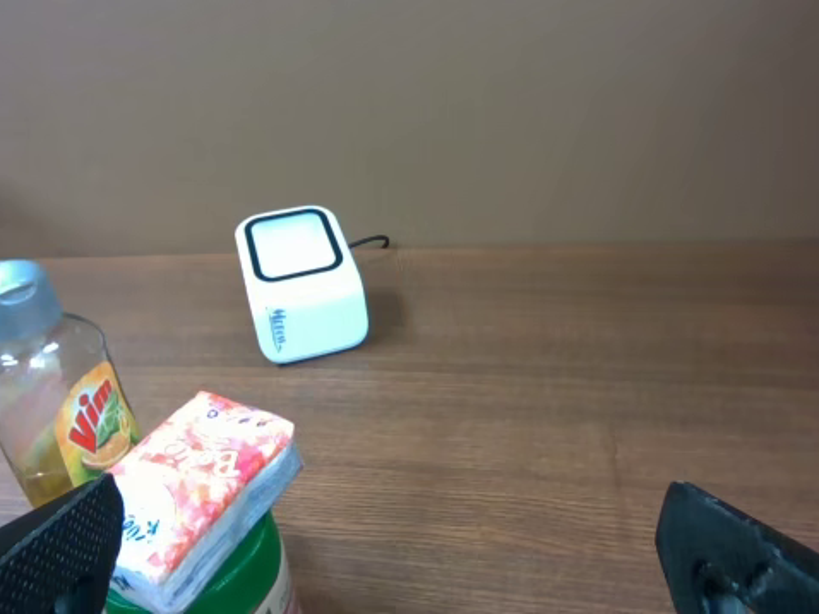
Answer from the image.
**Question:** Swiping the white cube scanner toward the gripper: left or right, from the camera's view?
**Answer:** Right

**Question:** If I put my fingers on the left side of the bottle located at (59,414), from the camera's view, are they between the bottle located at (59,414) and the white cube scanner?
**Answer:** No

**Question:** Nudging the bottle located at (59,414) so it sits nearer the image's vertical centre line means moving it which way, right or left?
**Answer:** Right

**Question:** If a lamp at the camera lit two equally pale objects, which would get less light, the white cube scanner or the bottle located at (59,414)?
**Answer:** The white cube scanner

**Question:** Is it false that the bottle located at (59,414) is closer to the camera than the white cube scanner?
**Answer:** No

